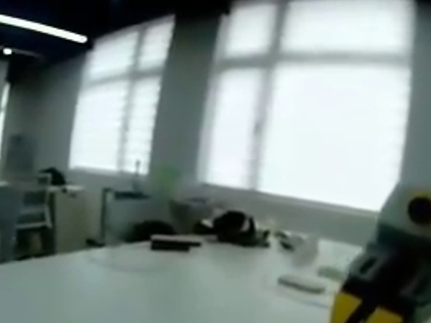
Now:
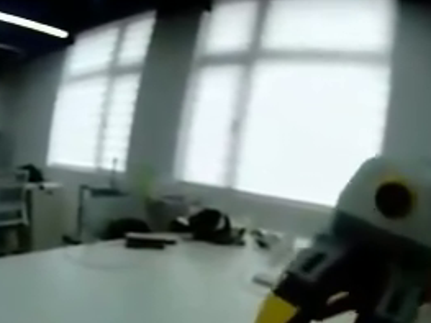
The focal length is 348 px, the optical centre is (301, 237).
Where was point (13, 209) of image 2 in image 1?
[37, 211]
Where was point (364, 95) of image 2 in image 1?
[384, 97]
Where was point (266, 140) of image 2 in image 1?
[288, 142]
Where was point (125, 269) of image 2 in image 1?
[150, 271]
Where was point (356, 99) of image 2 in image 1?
[377, 100]
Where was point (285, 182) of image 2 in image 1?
[308, 184]
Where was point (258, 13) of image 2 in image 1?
[277, 16]
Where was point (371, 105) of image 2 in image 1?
[392, 107]
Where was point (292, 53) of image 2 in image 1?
[312, 55]
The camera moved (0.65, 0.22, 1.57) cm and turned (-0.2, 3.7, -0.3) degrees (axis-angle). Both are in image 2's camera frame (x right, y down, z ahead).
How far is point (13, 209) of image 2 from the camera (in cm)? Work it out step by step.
In image 1: (37, 211)
Lens distortion: too large to triangulate
Depth by eye ≈ 231.3 cm
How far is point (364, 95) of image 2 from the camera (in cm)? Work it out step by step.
In image 1: (384, 97)
Lens distortion: too large to triangulate
Depth by eye ≈ 229.1 cm
